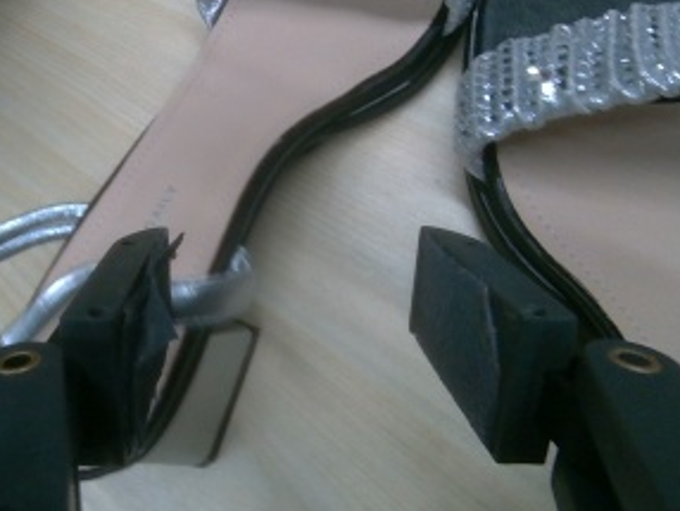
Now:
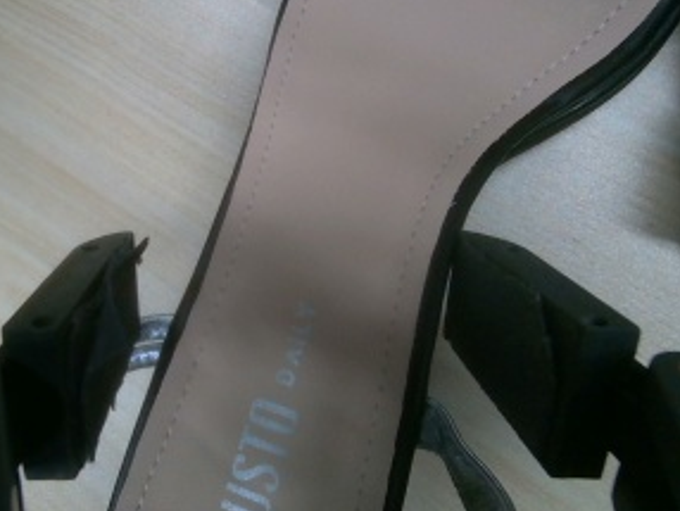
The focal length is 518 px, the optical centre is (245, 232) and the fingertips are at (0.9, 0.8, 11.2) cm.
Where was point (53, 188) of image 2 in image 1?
[47, 166]
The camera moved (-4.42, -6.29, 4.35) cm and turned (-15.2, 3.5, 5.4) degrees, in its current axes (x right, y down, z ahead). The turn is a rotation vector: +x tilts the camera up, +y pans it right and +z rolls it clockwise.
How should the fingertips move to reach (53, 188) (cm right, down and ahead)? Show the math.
Match in image 1: (47, 166)
Lens distortion: small
With the camera's turn undone = (47, 166) rotated by (15.2, -3.5, -5.4) degrees = (-18, 37)
Disparity in y = 37 - 188 = -151 px
Pixels from centre = 37 - 232 = -195 px
Depth = (focal length * move down - pixels from centre * move ahead) / disparity = (518 * (-6.29) - (-195) * 4.35) / (-151) = (-3258.22 - (-848.25)) / (-151) = -2409.97 / (-151) = 16.0 cm
Right of the camera = (x - centre x) * depth / focal length = (53 - 245) * 16.0 / 518 = -5.9 cm
Down from the camera = (y - centre y) * depth / focal length = (188 - 232) * 16.0 / 518 = -1.4 cm
From the fingertips = (right, down, depth) - fingertips = (-5.9, -1.4, 16.0) - (0.9, 0.8, 11.2) = (-6.8, -2.2, 4.8) cm
Between the fingers? no
